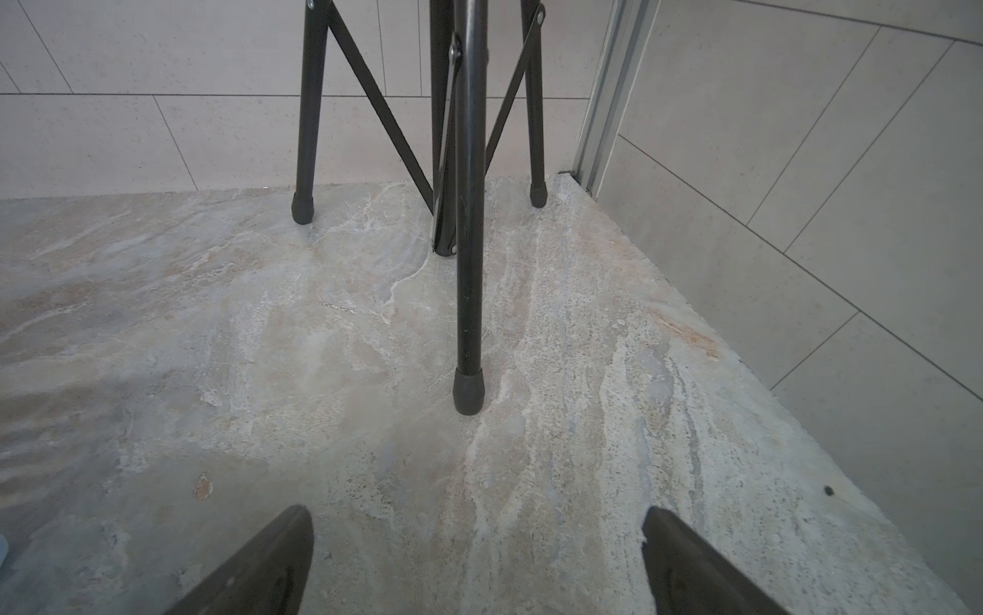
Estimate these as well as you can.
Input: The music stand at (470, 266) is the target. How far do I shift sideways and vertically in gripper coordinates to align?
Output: left 0.5 centimeters; up 3.7 centimeters
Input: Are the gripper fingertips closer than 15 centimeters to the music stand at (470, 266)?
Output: yes
